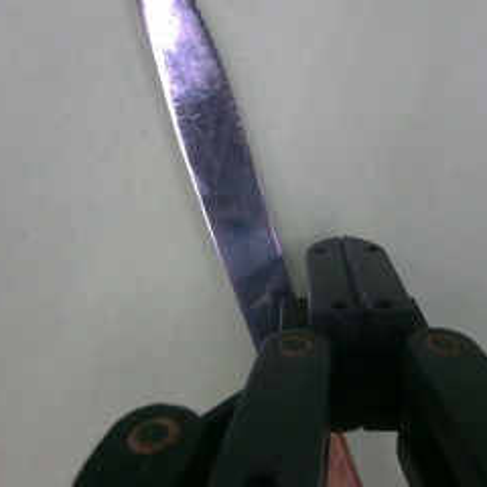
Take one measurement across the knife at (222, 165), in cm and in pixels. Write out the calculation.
Physical size ≈ 1.4 cm
Opposite edges: (191, 175), (249, 157)
Size in pixels = √((249 − 191)² + (175 − 157)²) = 61 px
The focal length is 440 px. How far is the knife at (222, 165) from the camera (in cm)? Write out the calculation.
Distance from the camera = focal length × physical size / size in pixels = 440 × 1.4 / 61 = 10.1 cm
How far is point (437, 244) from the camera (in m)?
0.12
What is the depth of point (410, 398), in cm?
7.3
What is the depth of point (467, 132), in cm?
12.6
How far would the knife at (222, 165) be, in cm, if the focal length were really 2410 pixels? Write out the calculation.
Distance from the camera = focal length × physical size / size in pixels = 2410 × 1.4 / 61 = 55.3 cm
